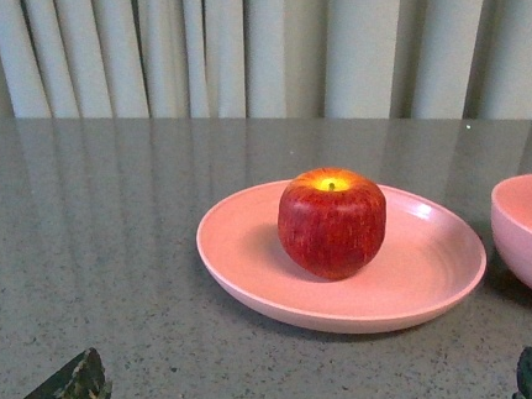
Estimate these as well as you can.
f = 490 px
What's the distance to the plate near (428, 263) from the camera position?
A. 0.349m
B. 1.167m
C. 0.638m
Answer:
A
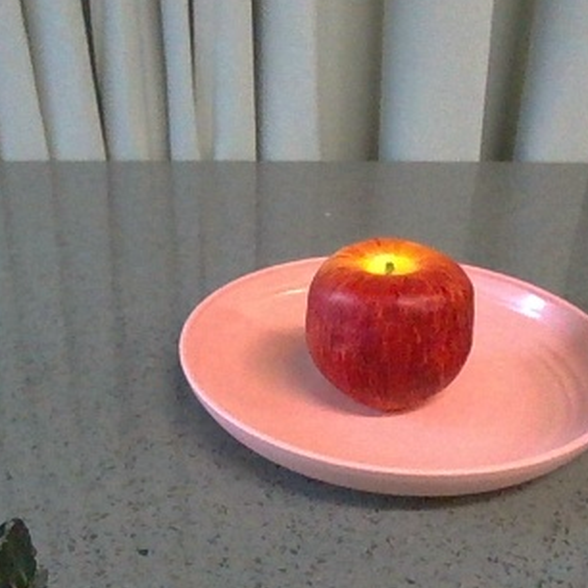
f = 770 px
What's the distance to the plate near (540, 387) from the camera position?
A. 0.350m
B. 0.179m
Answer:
A
